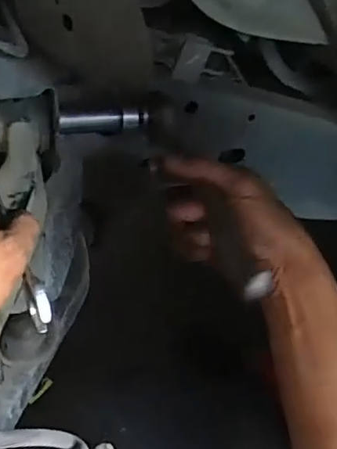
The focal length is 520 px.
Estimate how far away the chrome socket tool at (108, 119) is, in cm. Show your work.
Edge pixels: (58, 125), (148, 119)
True span across the view ≈ 8.2 cm
Apparent span = √((148 − 58)² + (125 − 119)²) = 90 px
Depth = focal length × true span ÷ apparent span = 520 × 8.2 ÷ 90 = 47.4 cm
